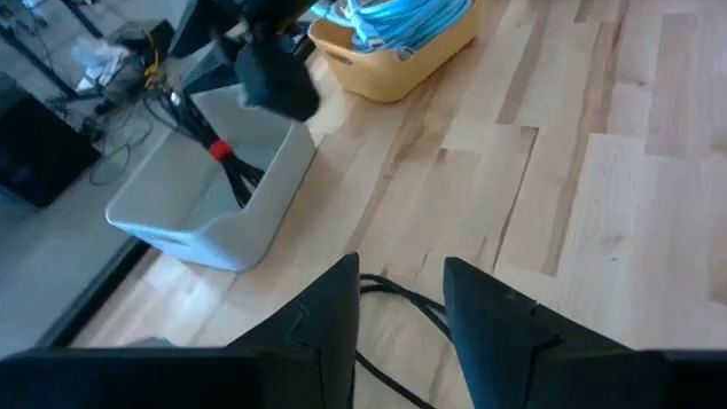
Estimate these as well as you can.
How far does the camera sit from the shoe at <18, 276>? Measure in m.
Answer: The camera can't see the shoe from here.
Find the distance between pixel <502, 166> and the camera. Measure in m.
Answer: 0.343 m.
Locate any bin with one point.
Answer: <216, 198>
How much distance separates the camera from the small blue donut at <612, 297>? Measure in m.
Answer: I don't see the small blue donut anywhere in the frame.
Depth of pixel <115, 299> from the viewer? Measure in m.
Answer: 0.393 m.
